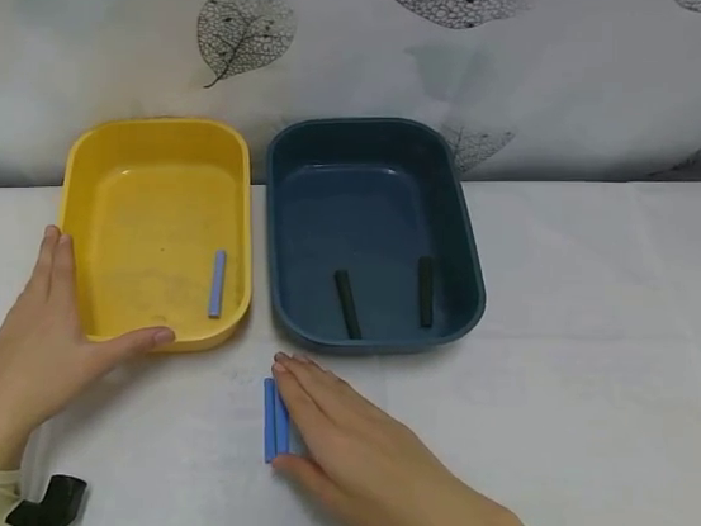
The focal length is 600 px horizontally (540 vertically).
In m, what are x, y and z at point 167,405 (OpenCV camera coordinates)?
(-0.149, 0.131, 0.473)

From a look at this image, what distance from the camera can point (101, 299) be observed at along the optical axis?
51.0cm

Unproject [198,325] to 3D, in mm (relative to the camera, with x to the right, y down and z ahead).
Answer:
(-131, 60, 506)

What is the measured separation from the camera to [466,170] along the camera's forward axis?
63.4 cm

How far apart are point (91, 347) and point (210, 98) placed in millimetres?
274

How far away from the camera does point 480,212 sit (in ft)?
2.020

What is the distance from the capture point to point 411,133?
0.625 meters

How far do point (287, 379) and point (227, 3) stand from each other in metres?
0.299

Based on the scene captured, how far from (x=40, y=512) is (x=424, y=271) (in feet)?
1.240

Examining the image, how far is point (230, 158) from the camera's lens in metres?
0.553

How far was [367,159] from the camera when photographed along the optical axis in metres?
0.606

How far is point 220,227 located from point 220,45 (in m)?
0.175

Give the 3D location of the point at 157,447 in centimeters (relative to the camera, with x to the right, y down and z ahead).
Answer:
(-15.1, 16.3, 45.3)

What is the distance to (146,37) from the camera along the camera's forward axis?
44.6 centimetres

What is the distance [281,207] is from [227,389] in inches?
7.69

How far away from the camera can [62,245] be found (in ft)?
1.456

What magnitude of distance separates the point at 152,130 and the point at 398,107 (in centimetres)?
22.6

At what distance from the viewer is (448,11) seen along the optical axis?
45.8cm
